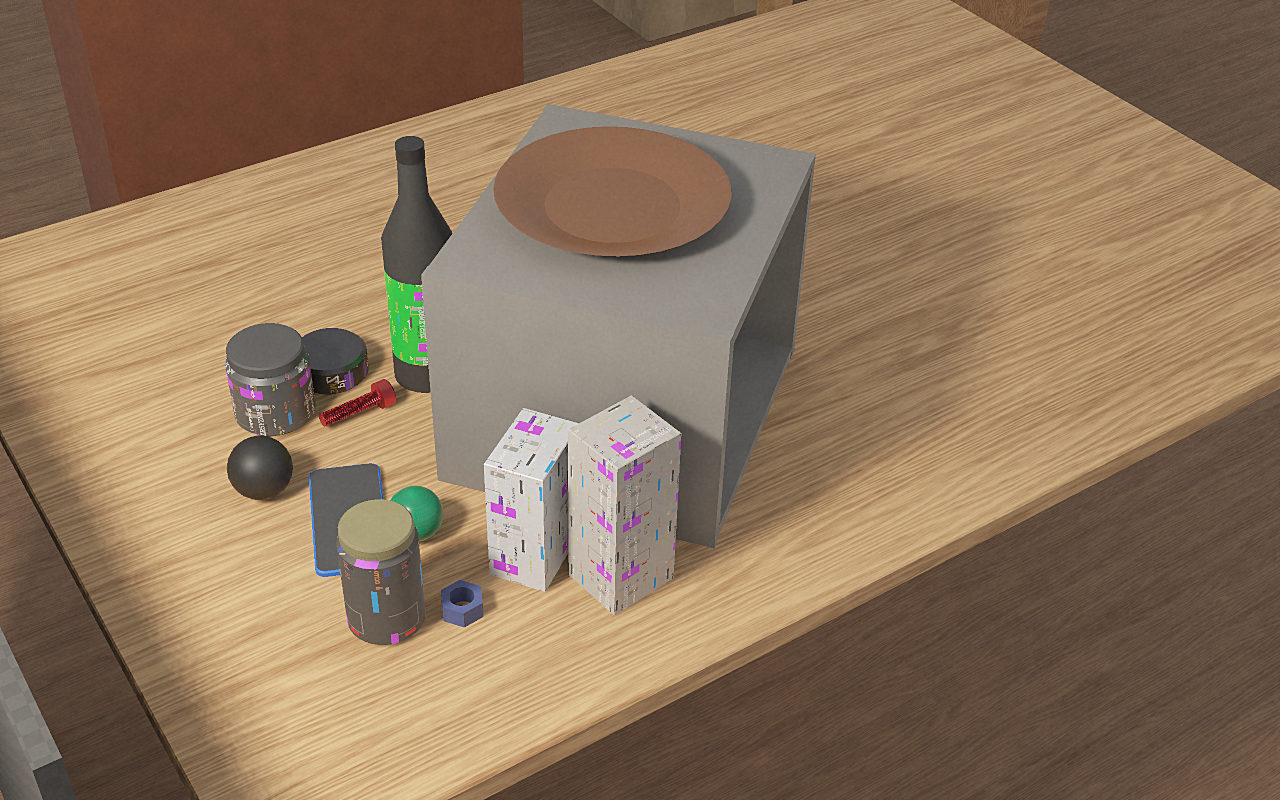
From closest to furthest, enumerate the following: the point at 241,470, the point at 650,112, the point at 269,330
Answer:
the point at 241,470 < the point at 269,330 < the point at 650,112

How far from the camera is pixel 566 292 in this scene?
1.495 m

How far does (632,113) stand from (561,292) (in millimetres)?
842

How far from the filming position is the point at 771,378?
70.89 inches

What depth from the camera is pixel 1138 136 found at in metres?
2.260

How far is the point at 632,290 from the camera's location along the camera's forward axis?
1500 mm

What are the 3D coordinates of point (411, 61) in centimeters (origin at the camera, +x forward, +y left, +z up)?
(291.5, 41.9, 62.0)

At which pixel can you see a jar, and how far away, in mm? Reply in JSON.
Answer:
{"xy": [381, 572], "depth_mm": 1437}

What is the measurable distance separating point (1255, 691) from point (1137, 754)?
0.838 feet

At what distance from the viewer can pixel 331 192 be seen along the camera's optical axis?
2100 millimetres

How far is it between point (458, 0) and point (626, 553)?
1680 mm

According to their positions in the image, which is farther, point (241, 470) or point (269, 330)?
point (269, 330)

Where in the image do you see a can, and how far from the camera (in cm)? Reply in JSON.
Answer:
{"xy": [336, 359], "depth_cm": 177.7}

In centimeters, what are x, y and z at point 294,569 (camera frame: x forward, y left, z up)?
(157.9, 34.3, -16.8)

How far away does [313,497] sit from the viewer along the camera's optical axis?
64.81 inches

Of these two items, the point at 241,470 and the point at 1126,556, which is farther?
the point at 1126,556

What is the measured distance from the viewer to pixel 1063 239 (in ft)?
6.747

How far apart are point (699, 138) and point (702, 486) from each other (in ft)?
1.294

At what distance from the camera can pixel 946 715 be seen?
2503mm
